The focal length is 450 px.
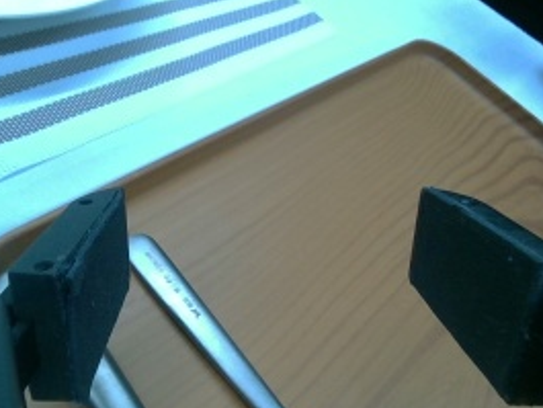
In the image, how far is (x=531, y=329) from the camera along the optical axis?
2.99 inches

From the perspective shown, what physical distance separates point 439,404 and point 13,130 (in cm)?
19.9

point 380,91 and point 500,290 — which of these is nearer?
point 500,290

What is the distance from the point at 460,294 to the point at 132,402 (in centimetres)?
9.1

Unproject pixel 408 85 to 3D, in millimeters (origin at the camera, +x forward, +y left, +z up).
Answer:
(321, -94, 83)

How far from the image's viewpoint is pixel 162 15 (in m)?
0.259

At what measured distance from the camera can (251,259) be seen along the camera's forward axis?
0.178m

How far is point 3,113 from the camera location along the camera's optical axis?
0.562ft

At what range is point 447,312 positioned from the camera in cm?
9.8

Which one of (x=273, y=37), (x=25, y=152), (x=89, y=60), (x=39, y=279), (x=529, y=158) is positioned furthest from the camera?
(x=529, y=158)

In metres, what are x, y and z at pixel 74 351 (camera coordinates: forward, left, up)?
(0.067, 0.031, -0.024)

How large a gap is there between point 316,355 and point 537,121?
0.279m

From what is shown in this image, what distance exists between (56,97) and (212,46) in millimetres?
105

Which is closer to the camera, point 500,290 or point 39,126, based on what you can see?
point 500,290

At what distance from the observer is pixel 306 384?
157 mm

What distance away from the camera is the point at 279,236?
0.627 feet

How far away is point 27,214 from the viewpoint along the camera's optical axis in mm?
152

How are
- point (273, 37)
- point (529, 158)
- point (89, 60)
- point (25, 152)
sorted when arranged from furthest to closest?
point (529, 158)
point (273, 37)
point (89, 60)
point (25, 152)

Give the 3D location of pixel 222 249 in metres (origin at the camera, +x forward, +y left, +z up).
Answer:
(0.175, 0.020, -0.018)

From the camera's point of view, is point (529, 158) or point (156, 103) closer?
point (156, 103)

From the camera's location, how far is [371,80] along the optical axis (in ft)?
0.994

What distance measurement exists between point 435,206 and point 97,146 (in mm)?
138

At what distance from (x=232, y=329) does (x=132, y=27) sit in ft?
0.577
